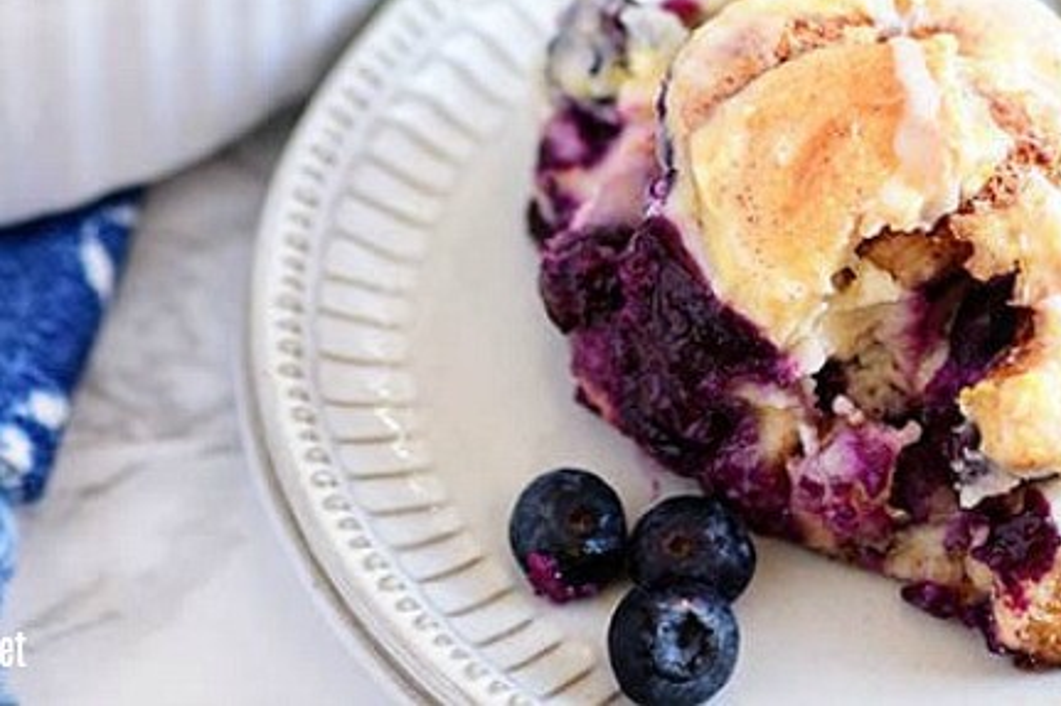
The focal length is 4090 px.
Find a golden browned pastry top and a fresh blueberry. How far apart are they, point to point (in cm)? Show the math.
Golden browned pastry top: at (916, 158), depth: about 43.2 cm
Fresh blueberry: at (567, 535), depth: about 44.8 cm
Gap across the image: about 5.6 cm
Depth gap = 44.8 - 43.2 = 1.6 cm
Total distance = sqrt(gap across the image^2 + depth gap^2) = sqrt(5.6^2 + 1.6^2) = 5.8 cm
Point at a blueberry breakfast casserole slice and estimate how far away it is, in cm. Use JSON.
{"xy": [884, 284], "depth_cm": 43.9}
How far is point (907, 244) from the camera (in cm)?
43.8
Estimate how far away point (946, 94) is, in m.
0.437
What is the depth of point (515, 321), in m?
0.485
